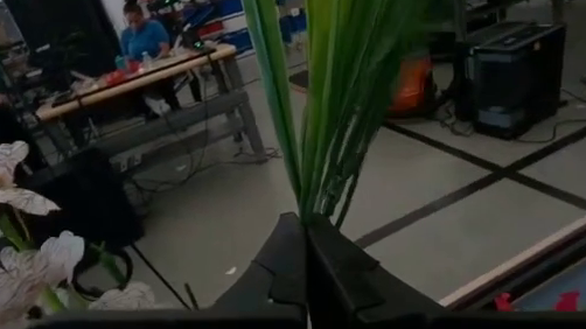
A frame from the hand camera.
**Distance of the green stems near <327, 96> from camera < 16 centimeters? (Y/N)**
Y

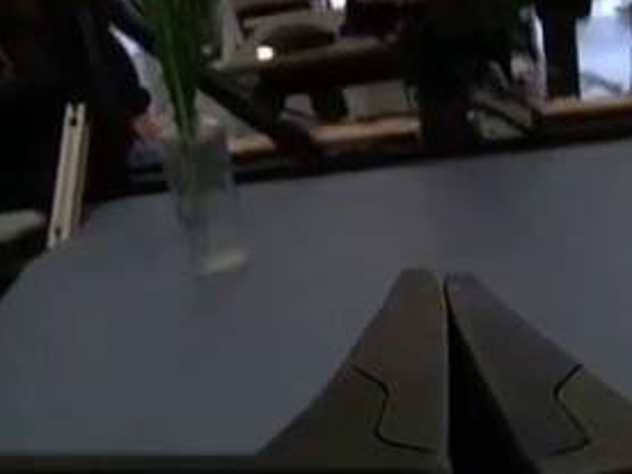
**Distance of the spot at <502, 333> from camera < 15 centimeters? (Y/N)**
Y

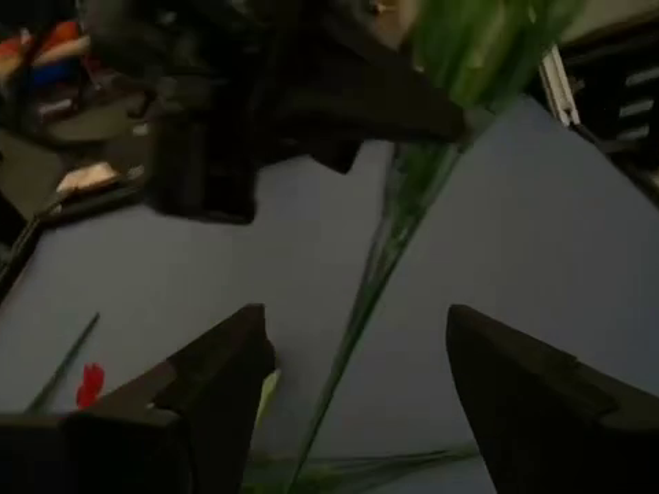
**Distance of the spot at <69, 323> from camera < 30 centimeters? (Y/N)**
N

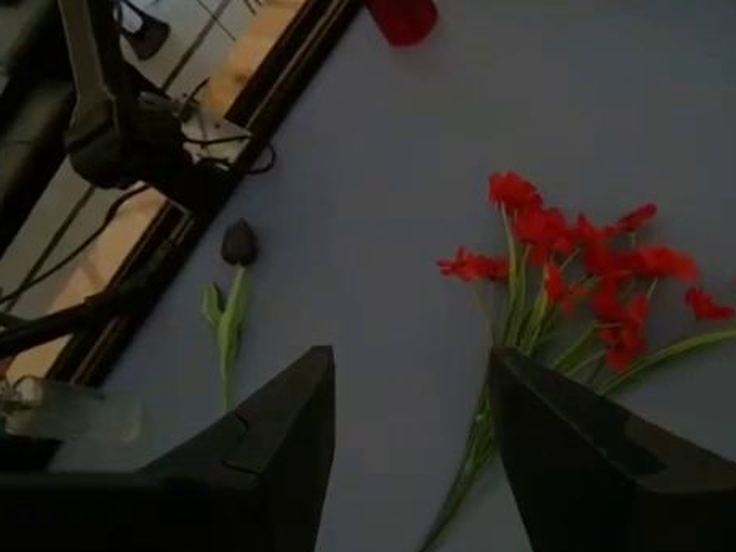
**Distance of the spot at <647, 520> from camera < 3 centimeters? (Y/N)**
N

